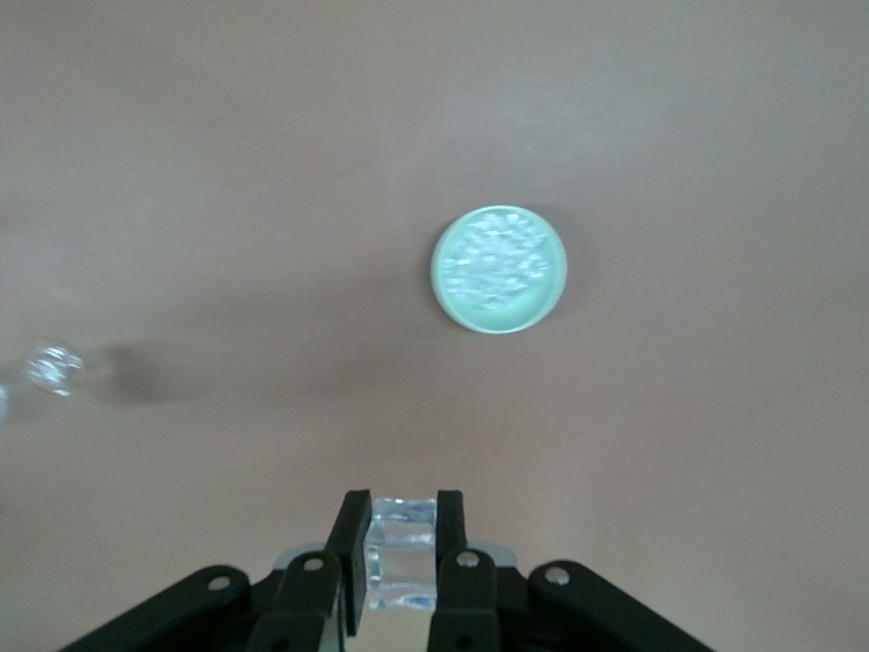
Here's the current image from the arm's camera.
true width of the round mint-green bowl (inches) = 6
